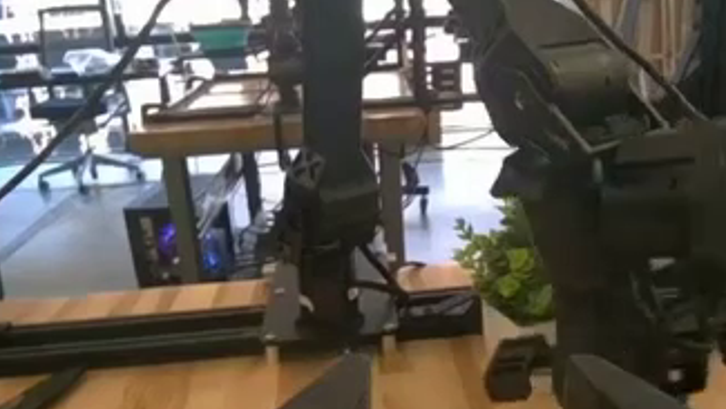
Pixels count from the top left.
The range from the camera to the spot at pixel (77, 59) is 390 centimetres.
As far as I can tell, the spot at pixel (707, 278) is 34 centimetres from the camera.
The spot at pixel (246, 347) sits 67 centimetres from the camera.
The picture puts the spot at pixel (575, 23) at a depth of 41 centimetres.
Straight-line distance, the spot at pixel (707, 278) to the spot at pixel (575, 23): 16 centimetres.
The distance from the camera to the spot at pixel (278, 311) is 69 centimetres.
